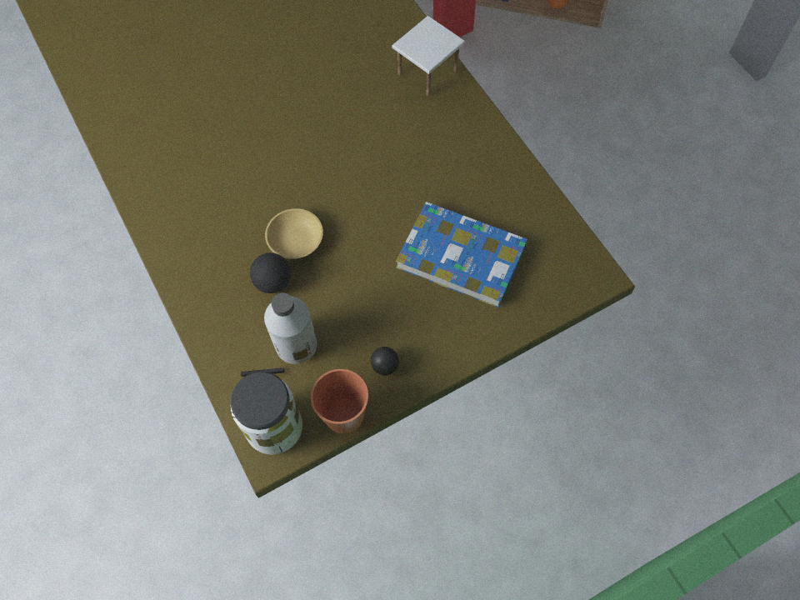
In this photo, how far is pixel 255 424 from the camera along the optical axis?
1088mm

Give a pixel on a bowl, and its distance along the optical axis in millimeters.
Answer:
(293,233), 1357 millimeters

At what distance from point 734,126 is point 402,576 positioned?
1.585 metres

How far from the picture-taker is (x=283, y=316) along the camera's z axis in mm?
1147

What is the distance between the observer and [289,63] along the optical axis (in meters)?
1.518

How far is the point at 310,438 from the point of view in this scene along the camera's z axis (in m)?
1.212

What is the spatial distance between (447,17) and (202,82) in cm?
118.8

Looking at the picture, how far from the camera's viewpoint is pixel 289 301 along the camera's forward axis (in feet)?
3.750

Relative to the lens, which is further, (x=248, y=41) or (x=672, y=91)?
(x=672, y=91)

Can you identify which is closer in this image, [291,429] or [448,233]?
[291,429]

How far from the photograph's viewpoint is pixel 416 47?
143.1cm

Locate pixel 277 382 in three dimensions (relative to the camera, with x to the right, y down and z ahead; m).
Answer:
(-0.163, 0.111, 1.113)

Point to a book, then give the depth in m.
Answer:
(462, 254), 1.314 m

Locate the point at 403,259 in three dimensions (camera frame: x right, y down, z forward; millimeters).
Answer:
(6, -64, 1312)

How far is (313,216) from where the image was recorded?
1349mm

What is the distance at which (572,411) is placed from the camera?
206.2 centimetres

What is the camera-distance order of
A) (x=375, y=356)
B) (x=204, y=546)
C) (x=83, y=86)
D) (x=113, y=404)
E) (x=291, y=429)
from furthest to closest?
(x=113, y=404)
(x=204, y=546)
(x=83, y=86)
(x=375, y=356)
(x=291, y=429)

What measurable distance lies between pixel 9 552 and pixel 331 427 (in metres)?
1.190

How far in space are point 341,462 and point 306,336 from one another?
2.914 ft
